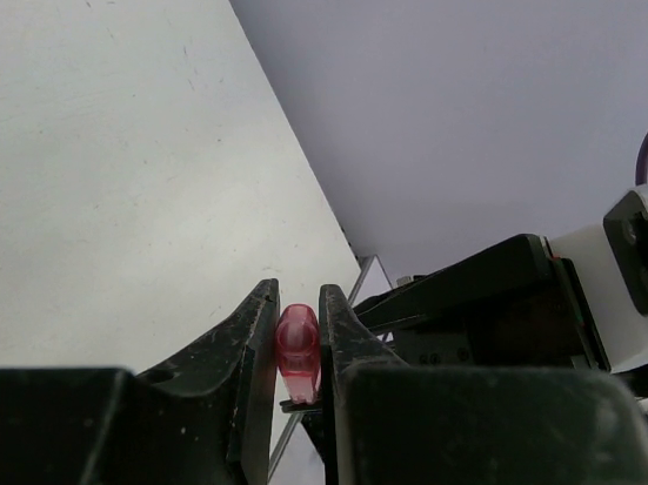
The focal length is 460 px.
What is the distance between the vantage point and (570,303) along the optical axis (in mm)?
184

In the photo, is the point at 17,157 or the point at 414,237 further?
the point at 414,237

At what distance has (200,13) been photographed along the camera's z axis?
1.903ft

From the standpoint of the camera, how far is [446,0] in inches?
24.68

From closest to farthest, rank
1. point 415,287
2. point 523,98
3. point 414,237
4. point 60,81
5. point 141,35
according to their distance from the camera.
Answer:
point 415,287
point 60,81
point 141,35
point 523,98
point 414,237

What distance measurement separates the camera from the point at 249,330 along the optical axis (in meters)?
0.100

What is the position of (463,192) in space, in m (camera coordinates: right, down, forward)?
(0.224, -0.081, 0.741)

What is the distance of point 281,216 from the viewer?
0.618 meters

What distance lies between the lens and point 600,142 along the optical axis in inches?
25.12

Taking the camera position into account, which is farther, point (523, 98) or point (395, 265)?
point (395, 265)

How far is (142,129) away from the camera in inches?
17.33

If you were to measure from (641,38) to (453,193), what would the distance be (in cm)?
30.9

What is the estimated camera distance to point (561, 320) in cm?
18.7

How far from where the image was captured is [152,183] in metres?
0.432

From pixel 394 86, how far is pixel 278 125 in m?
0.186

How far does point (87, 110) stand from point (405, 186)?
50.6 cm

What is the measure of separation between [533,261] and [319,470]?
17.53 inches

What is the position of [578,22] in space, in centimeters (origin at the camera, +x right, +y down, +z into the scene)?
(32.3, -28.0, 58.5)

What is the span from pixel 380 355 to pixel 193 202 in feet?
1.377

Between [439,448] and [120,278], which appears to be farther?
[120,278]

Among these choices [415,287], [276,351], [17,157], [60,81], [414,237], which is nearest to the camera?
[276,351]

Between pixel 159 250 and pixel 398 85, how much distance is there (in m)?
0.454

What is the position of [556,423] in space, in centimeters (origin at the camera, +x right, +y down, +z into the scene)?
(1.6, 1.3, 3.2)
